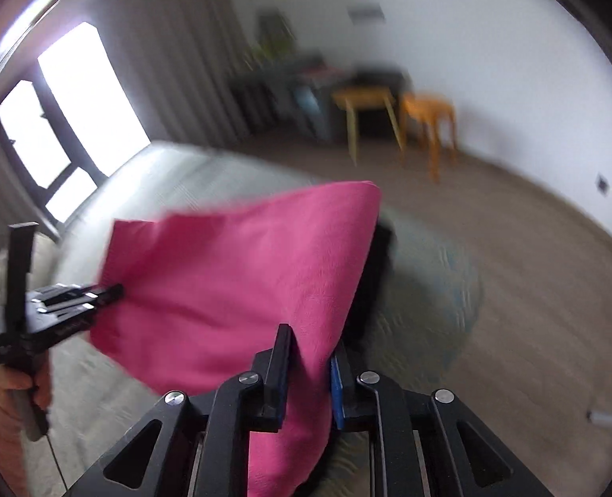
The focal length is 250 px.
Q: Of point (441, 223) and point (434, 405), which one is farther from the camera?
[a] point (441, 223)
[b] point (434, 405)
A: [a]
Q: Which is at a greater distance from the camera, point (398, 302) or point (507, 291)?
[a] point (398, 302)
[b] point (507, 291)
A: [b]
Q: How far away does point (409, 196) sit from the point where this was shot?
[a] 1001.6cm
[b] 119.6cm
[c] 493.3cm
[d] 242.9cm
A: [b]
